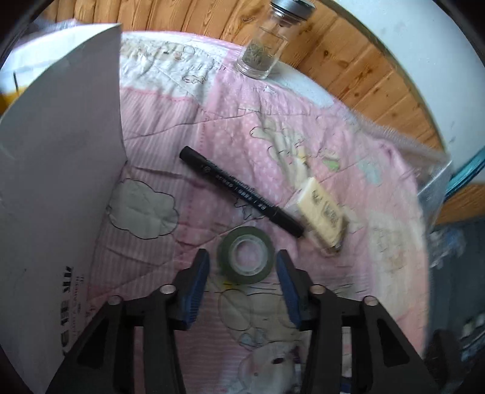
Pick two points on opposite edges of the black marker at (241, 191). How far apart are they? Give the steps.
Physical size ≈ 13.6 cm
Endpoints: (180, 151), (303, 232)
Size in pixels = sqrt((303 - 180)^2 + (232 - 151)^2) = 147 px
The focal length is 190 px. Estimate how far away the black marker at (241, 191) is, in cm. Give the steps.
Depth = focal length * physical size / size in pixels = 190 * 13.6 / 147 = 17.6 cm
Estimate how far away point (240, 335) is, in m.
0.12
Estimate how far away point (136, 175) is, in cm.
14.0
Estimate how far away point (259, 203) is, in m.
0.17
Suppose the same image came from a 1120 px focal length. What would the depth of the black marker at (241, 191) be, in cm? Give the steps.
Depth = focal length * physical size / size in pixels = 1120 * 13.6 / 147 = 103.6 cm
